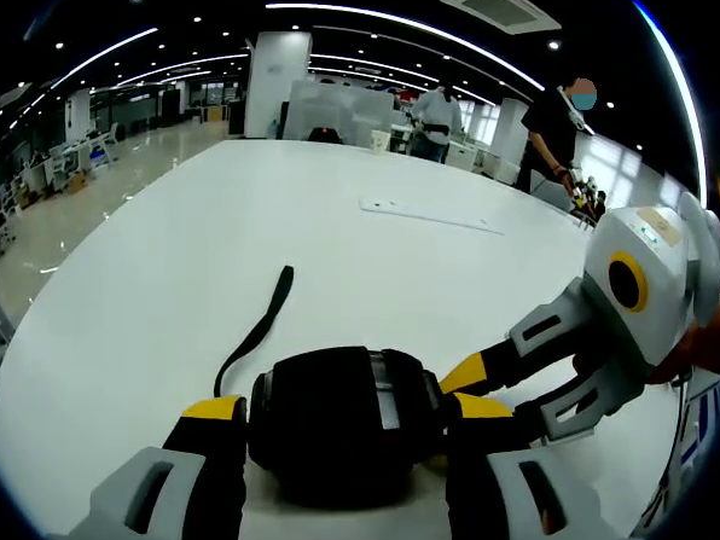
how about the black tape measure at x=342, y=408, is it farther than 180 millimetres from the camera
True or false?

False.

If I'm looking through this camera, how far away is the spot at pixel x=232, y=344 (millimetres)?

177 millimetres.

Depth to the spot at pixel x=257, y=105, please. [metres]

3.358 metres.

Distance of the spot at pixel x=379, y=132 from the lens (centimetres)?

77.8 centimetres.

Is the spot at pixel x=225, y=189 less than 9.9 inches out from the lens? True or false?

False.

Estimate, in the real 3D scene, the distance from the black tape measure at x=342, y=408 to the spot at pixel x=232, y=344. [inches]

5.6 inches.

